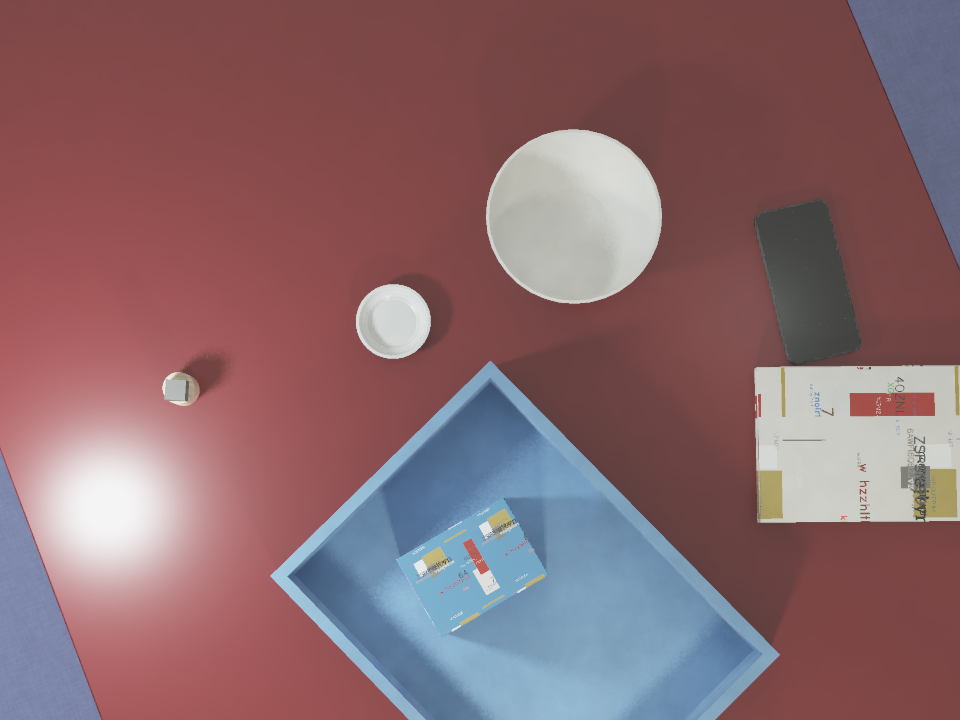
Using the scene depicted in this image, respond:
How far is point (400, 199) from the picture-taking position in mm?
2084

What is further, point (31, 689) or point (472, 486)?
point (31, 689)

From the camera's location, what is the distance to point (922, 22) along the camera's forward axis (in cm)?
281.8

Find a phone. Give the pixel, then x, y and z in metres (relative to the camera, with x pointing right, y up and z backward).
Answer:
[807, 282], at (0.332, 0.079, -2.065)

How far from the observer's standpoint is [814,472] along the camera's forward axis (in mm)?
2033

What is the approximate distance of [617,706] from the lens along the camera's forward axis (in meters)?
2.038

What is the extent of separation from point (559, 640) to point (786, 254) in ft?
1.487

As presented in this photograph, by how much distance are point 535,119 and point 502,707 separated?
23.55 inches

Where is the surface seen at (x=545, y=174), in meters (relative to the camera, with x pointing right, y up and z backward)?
(0.067, 0.189, -2.073)

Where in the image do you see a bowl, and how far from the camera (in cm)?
(393, 321), 207.0 cm

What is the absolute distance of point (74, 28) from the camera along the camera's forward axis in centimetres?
210.2

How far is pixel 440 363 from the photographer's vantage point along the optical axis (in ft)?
6.792

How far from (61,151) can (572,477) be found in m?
0.622

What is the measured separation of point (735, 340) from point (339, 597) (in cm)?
47.8

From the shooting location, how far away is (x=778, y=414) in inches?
80.22

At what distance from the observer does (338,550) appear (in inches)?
80.83

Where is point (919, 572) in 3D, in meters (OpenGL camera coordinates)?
(0.442, -0.214, -2.049)

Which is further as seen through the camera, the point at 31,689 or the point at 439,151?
the point at 31,689

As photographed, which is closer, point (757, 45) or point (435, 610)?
point (435, 610)
